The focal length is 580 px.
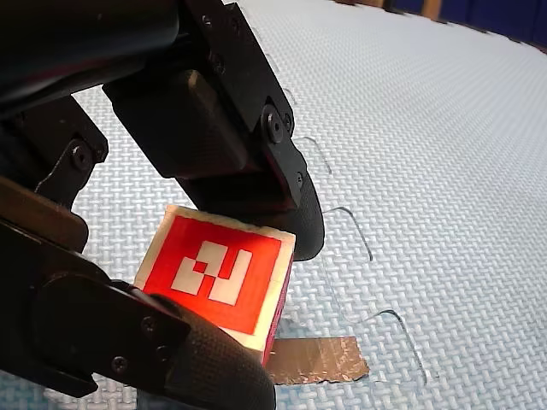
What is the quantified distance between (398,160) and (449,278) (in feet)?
0.28

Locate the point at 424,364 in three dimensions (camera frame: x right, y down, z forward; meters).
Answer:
(0.056, 0.041, 0.167)

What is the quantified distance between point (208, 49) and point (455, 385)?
0.12 meters

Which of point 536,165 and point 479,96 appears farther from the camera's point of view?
point 479,96

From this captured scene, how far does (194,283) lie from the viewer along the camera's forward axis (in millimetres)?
132

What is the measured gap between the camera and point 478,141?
304 mm

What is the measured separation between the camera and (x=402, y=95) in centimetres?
34.4

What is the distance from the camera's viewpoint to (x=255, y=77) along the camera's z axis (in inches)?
4.75

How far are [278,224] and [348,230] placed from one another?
81 millimetres

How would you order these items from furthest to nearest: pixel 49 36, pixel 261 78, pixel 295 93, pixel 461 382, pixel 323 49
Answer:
pixel 323 49, pixel 295 93, pixel 461 382, pixel 261 78, pixel 49 36

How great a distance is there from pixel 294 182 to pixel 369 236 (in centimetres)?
8.9

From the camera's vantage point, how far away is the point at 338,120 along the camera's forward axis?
0.30 metres

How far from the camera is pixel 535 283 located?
20.5 cm

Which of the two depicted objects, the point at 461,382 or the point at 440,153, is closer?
the point at 461,382

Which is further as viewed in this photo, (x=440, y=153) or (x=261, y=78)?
(x=440, y=153)

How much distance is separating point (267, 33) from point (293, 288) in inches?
10.75

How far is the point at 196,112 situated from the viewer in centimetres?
11.2

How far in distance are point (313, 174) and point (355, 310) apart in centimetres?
8.2

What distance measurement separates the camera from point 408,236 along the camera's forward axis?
0.22 meters

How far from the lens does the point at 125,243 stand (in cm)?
19.6

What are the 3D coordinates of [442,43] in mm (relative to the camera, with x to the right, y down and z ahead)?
(185, -172, 479)

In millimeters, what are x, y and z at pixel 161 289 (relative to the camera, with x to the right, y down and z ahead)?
(-18, 13, 132)

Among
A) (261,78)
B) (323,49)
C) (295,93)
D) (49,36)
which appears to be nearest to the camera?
(49,36)
